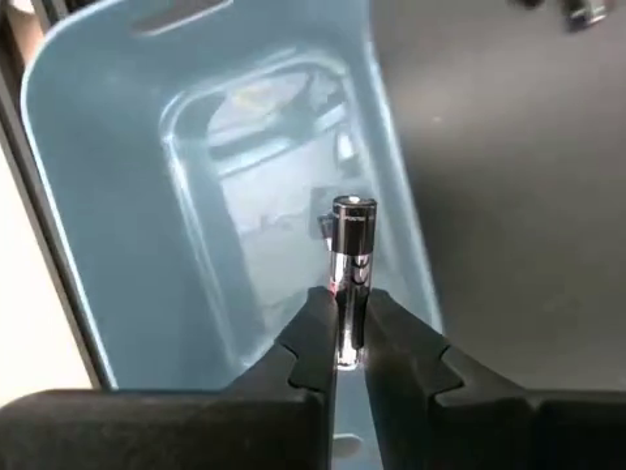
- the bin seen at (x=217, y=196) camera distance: 251 millimetres.
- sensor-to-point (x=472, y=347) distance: 242 millimetres.
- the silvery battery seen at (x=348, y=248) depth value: 107 millimetres.
